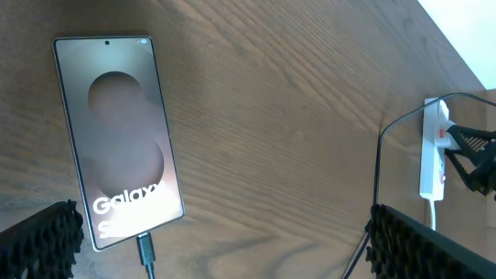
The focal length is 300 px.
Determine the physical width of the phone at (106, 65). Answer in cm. Looks like 7.5 cm.
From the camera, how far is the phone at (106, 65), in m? About 0.233 m from the camera.
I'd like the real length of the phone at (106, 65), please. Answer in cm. 15.8 cm end to end.
